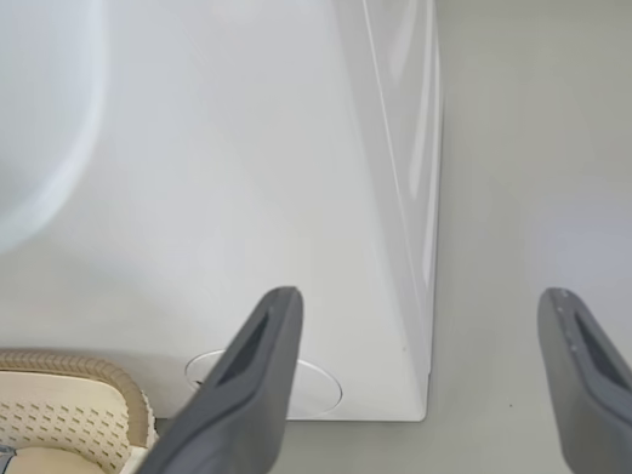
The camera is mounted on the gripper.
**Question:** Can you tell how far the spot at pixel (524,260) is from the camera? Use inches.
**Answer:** 20.5 inches

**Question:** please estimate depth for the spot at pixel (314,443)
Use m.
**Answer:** 0.461 meters

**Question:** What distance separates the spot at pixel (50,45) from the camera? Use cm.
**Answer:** 24.6 centimeters

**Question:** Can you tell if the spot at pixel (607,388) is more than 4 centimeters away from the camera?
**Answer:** Yes

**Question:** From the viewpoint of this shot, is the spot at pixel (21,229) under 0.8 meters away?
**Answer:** Yes

